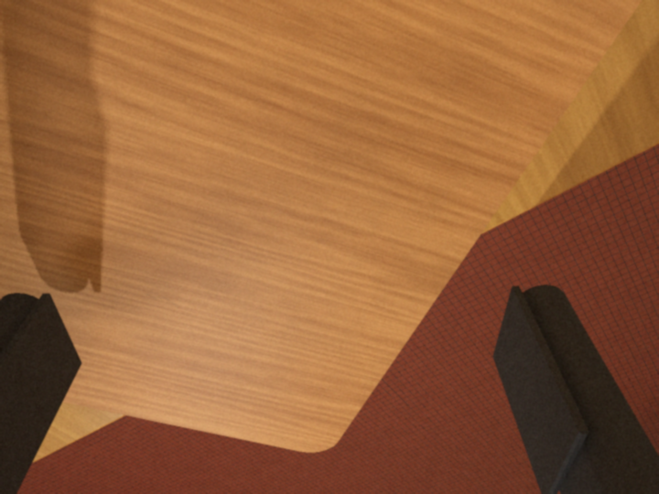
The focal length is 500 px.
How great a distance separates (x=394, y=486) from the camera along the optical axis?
69.96 inches

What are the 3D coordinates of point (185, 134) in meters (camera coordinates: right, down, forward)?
(-0.027, -0.021, 0.093)

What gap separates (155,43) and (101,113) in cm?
1.7

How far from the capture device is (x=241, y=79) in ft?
0.28

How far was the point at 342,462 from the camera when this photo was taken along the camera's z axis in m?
1.68

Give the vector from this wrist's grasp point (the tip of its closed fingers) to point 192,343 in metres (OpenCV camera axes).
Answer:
(-0.025, 0.007, 0.018)

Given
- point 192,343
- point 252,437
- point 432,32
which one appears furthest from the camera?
point 252,437

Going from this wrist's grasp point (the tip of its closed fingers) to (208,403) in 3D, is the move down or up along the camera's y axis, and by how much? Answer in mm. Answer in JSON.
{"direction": "down", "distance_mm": 28}

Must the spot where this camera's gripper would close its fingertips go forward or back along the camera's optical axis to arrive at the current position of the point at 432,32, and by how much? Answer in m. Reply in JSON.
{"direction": "back", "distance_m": 0.027}

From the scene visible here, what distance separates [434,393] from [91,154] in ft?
4.86

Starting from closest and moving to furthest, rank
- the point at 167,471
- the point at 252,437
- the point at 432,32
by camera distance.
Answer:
the point at 432,32 < the point at 252,437 < the point at 167,471

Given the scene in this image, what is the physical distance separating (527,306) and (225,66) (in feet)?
0.24

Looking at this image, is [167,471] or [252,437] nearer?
[252,437]

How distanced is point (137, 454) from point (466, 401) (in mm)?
1082

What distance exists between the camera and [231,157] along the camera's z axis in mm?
96

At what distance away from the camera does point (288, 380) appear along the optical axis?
0.14 metres

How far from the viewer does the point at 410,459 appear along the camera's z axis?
1673 millimetres

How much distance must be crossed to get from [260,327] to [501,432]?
1.66m

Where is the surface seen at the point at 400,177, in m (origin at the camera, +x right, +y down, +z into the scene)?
(0.014, -0.014, 0.099)

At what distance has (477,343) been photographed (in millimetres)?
1332

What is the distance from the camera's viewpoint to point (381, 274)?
0.11 meters

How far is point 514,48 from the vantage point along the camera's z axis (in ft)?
0.28

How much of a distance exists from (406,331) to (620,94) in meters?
0.07

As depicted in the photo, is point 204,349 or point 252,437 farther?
point 252,437

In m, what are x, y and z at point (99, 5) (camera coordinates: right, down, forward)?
(-0.037, -0.039, 0.080)

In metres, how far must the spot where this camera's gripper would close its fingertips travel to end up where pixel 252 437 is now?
0.06
